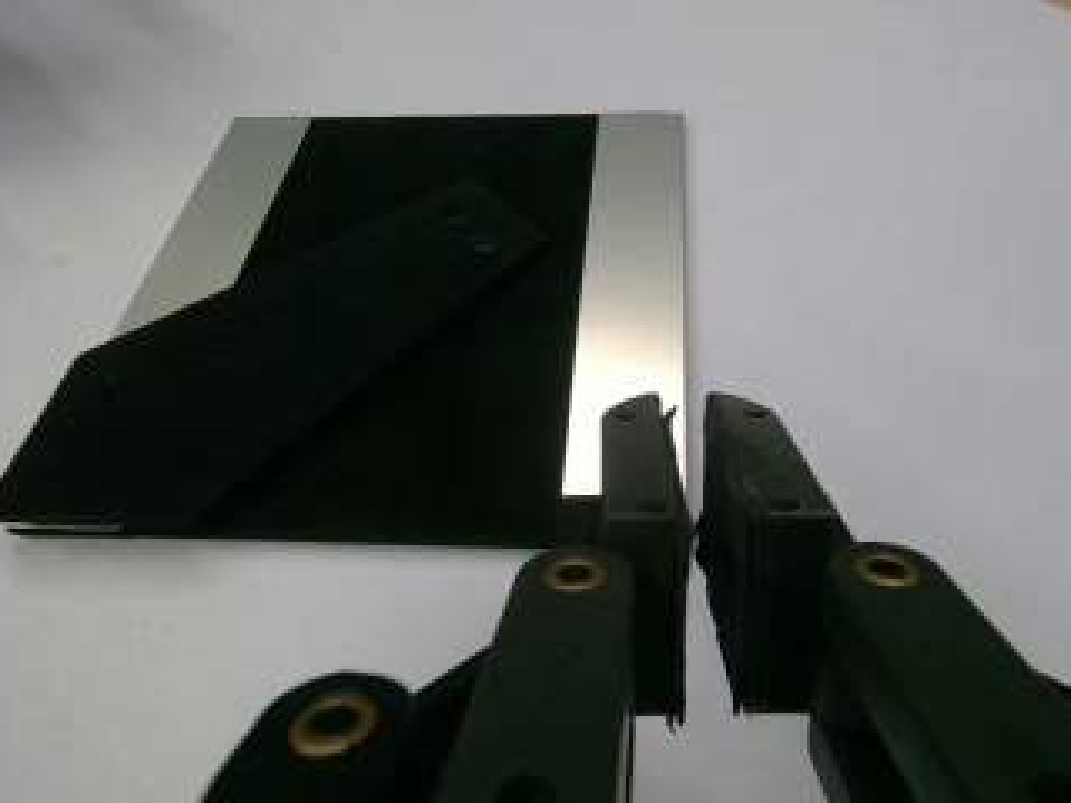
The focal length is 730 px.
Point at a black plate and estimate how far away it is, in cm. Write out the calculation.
Location: (416, 302)
Opposite edges: (40, 526), (453, 185)
Apparent size = √((453 - 40)² + (526 - 185)²) = 536 px
Actual size ≈ 13.8 cm
Distance from the camera = focal length × actual size / apparent size = 730 × 13.8 / 536 = 18.8 cm
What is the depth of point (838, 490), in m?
0.172
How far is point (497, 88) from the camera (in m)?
0.259
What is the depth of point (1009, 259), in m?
0.212
